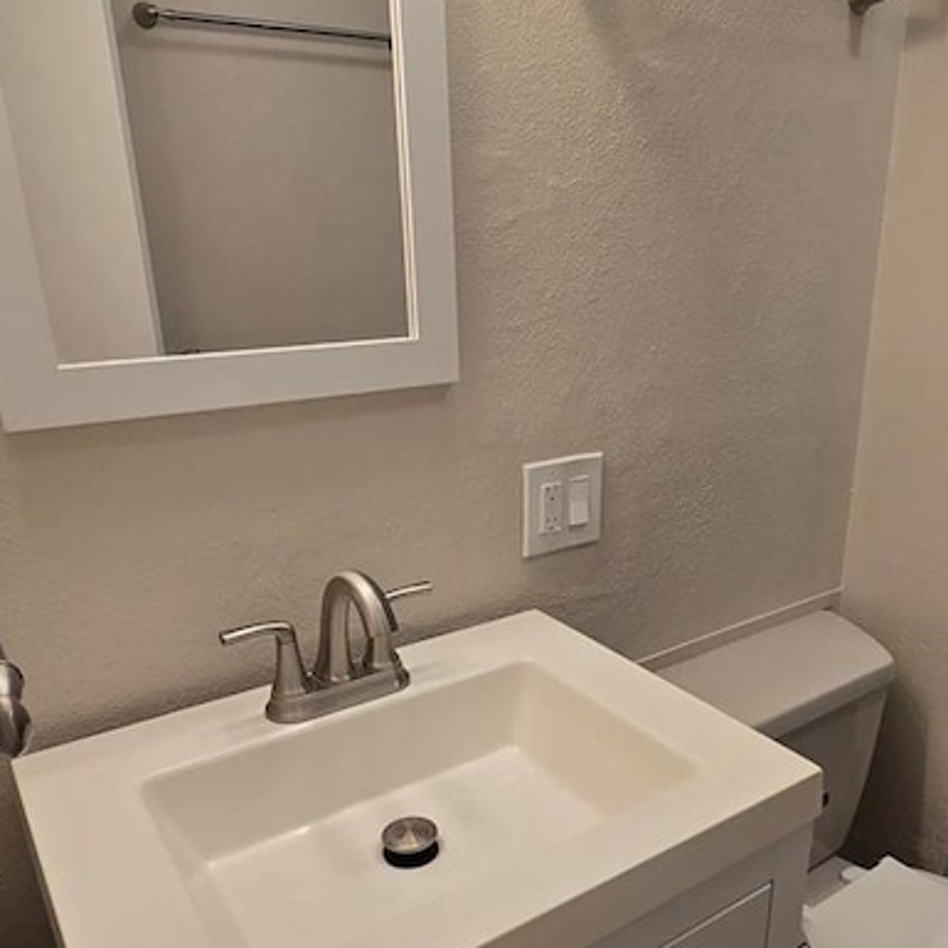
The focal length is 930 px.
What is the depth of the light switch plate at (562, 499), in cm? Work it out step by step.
Opposite edges: (563, 456), (563, 551)
True size ≈ 13.1 cm
Size in the image = 551 - 456 = 95 px
Depth = focal length * true size / size in the image = 930 * 13.1 / 95 = 128.2 cm
